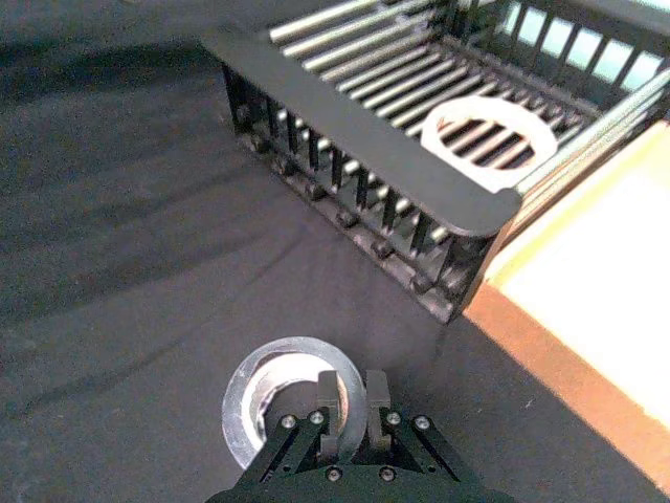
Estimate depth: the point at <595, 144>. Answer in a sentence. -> Looking through the camera, the point at <595, 144> is about 0.225 m away.
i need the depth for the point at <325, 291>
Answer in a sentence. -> From the viewpoint of this photo, the point at <325, 291> is 0.243 m away.
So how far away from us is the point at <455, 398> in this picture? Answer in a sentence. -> From where the picture was taken, the point at <455, 398> is about 0.205 m away.
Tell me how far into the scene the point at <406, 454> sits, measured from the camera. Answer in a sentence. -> The photo places the point at <406, 454> at a depth of 0.146 m.
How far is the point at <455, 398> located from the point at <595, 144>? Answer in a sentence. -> The 3D distance between the point at <455, 398> and the point at <595, 144> comes to 0.158 m.
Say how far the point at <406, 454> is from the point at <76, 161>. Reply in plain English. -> Straight-line distance, the point at <406, 454> to the point at <76, 161>: 0.311 m.
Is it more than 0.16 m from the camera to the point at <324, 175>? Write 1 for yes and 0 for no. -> 1
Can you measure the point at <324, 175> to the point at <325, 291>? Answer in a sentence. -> From the point at <324, 175> to the point at <325, 291> it is 0.080 m.
